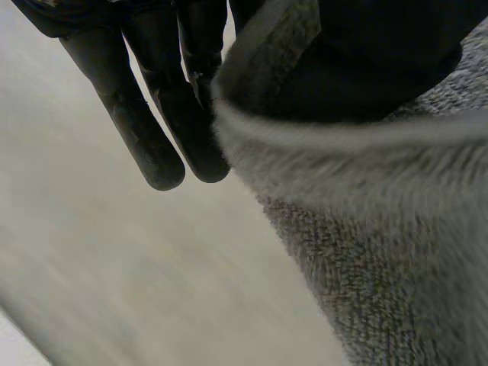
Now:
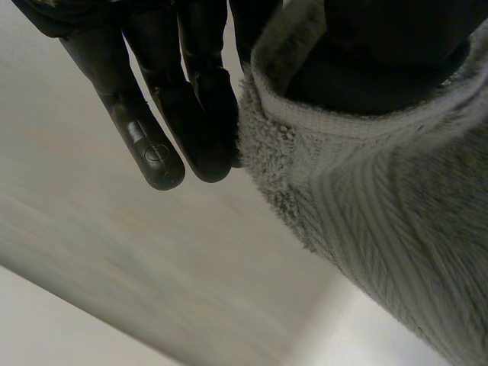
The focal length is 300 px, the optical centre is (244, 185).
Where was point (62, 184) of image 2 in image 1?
[81, 251]
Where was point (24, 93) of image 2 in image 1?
[71, 163]
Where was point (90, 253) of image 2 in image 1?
[89, 323]
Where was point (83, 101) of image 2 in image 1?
[119, 178]
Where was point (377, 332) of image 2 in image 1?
out of view
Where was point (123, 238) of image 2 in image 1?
[124, 314]
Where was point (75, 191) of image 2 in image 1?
[91, 259]
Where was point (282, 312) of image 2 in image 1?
out of view
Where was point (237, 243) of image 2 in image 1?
[234, 342]
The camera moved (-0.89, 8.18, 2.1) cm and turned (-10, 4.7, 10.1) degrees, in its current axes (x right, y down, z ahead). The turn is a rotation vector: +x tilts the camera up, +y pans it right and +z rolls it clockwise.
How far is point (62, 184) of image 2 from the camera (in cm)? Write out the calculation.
Same point in image 1: (81, 251)
Lens distortion: small
Without the rotation = (81, 251) rotated by (10, -4.7, -10.1) degrees = (64, 230)
Disparity in y = 230 - 184 = 46 px
Pixels from centre = 230 - 185 = 45 px
Depth = (focal length * move down - pixels from centre * move ahead) / disparity = (300 * 8.18 - 45 * 2.1) / 46 = (2454 - 94.5) / 46 = 2359.5 / 46 = 51.3 cm
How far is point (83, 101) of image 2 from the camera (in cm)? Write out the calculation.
Same point in image 1: (119, 178)
Lens distortion: small
Without the rotation = (119, 178) rotated by (10, -4.7, -10.1) degrees = (83, 150)
Disparity in y = 150 - 101 = 49 px
Pixels from centre = 150 - 185 = -35 px
Depth = (focal length * move down - pixels from centre * move ahead) / disparity = (300 * 8.18 - (-35) * 2.1) / 49 = (2454 - (-73.5)) / 49 = 2527.5 / 49 = 51.6 cm
